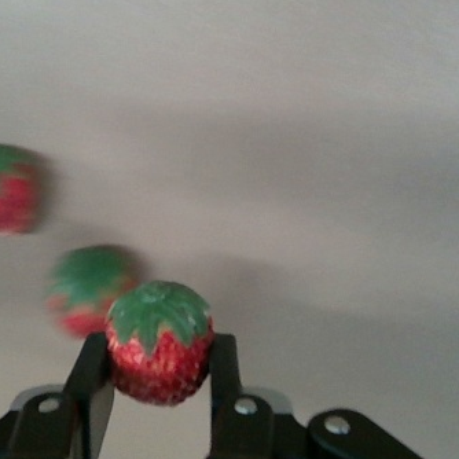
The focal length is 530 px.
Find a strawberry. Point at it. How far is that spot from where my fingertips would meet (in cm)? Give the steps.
Where the fingertips would meet: pixel (163, 366), depth ~ 16.4 cm
Strawberry: pixel (160, 325), depth ~ 14.3 cm
Ahead = object depth - fingertip depth = 14.3 - 16.4 = -2.1 cm
Right of the fingertips ~ 0.0 cm
Down from the fingertips ~ -1.9 cm
Straight-line distance = sqrt(ahead**2 + right**2 + down**2) = sqrt((-2.1)**2 + 0.0**2 + (-1.9)**2) = 2.8 cm
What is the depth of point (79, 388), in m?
0.128
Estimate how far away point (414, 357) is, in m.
0.207
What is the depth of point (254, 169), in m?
0.194
